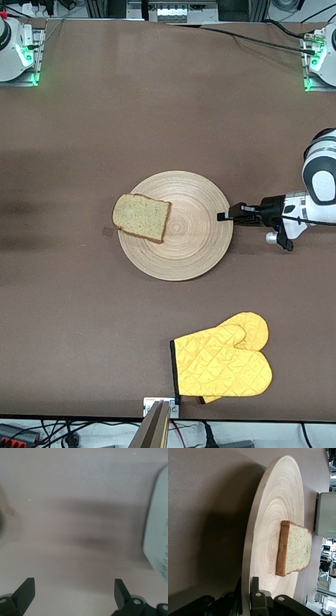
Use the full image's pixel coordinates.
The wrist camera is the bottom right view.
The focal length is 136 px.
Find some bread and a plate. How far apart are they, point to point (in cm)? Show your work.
Bread: at (295, 547), depth: about 29.9 cm
Plate: at (274, 511), depth: about 23.1 cm
Difference across the image: about 8.9 cm
Depth difference = 29.9 - 23.1 = 6.8 cm
Distance = sqrt(difference across the image^2 + depth difference^2) = sqrt(8.9^2 + 6.8^2) = 11.2 cm
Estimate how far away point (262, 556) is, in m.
0.211
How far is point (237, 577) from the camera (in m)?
0.197
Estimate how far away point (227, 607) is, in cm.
9.7
